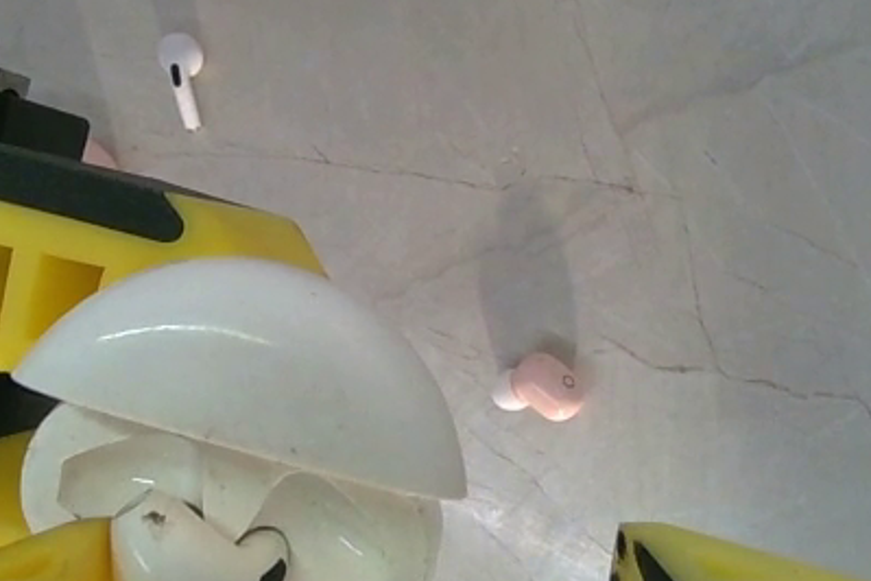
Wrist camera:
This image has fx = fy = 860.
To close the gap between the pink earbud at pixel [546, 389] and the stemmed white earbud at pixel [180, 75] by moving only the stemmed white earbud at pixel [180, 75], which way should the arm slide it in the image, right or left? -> right
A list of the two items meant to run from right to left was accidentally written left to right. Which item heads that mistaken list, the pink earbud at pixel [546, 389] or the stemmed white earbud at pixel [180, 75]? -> the stemmed white earbud
